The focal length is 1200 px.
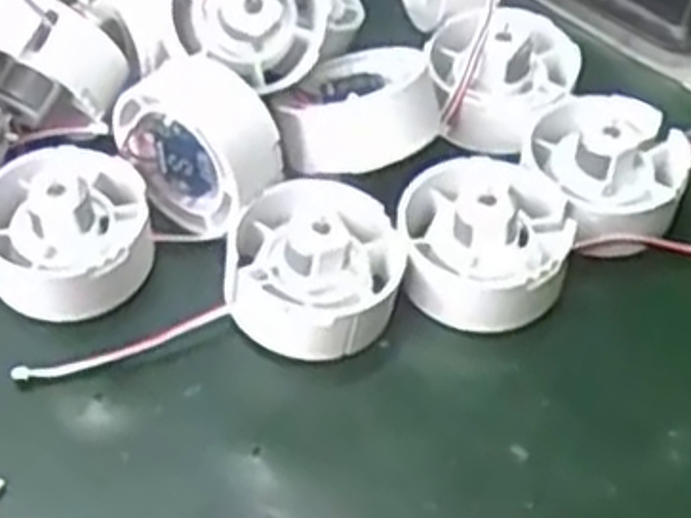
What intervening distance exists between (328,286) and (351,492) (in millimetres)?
64

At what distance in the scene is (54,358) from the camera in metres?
0.368

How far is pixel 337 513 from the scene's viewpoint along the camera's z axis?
1.105 feet

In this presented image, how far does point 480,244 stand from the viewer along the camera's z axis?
14.92 inches

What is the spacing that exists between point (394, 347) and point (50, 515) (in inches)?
4.62

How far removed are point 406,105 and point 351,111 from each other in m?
0.018

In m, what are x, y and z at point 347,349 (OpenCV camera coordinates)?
(0.000, 0.028, 0.369)

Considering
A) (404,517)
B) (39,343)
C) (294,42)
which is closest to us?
(404,517)

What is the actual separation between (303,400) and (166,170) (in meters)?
0.091

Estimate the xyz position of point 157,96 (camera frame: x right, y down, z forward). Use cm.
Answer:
(-5.9, -5.1, 37.7)

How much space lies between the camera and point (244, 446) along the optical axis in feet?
1.146

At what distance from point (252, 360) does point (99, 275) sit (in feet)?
0.176

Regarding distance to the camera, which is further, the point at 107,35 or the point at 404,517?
the point at 107,35

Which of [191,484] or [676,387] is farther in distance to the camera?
[676,387]

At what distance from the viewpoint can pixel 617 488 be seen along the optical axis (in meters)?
0.349

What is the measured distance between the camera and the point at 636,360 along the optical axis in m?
0.381

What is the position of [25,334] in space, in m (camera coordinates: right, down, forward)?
(-0.100, 0.024, 0.372)

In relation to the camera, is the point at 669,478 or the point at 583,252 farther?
the point at 583,252

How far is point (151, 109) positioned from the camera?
379 millimetres

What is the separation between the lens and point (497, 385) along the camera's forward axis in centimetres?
37.2

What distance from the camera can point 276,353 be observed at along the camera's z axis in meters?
0.372

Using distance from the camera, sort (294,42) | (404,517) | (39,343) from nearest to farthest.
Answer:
1. (404,517)
2. (39,343)
3. (294,42)
